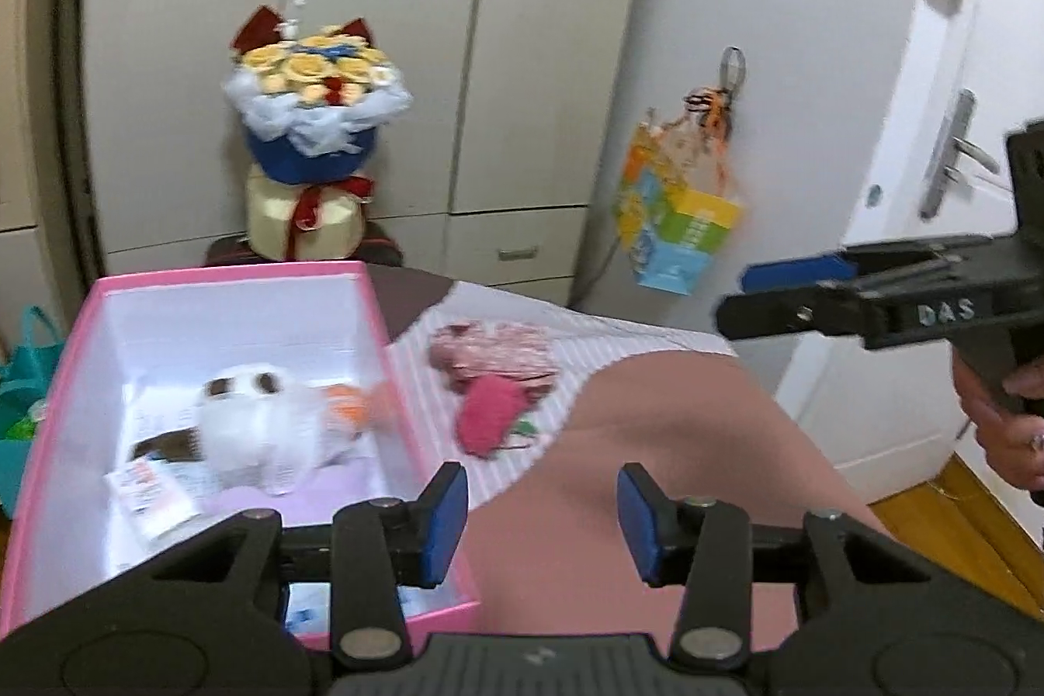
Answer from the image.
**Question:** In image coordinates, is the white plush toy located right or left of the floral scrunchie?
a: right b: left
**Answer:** b: left

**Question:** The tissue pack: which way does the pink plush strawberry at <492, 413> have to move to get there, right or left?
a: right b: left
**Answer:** b: left

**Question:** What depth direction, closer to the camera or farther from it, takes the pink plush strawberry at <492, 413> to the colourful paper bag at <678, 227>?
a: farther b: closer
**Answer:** a: farther

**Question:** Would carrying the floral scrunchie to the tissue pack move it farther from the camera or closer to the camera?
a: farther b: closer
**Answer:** b: closer

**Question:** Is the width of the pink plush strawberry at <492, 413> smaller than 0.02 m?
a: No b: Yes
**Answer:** a: No

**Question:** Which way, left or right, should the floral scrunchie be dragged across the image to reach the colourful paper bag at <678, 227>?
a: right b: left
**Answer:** a: right

